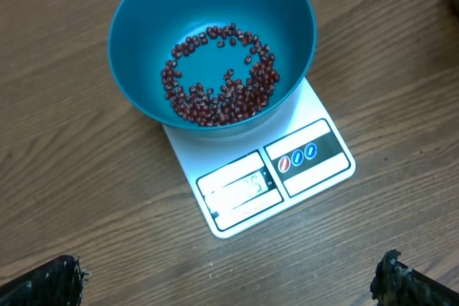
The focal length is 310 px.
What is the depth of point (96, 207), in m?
0.319
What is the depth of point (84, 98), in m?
0.356
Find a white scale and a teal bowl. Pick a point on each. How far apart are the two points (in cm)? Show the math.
White scale: at (261, 169), depth ≈ 29.6 cm
Teal bowl: at (159, 17), depth ≈ 28.9 cm
Gap in the image plane ≈ 17.1 cm
Depth gap = 29.6 - 28.9 = 0.7 cm
Distance = √(gap in the image plane² + depth gap²) = √(17.1² + 0.7²) = 17.1 cm
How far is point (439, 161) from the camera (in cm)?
30.5
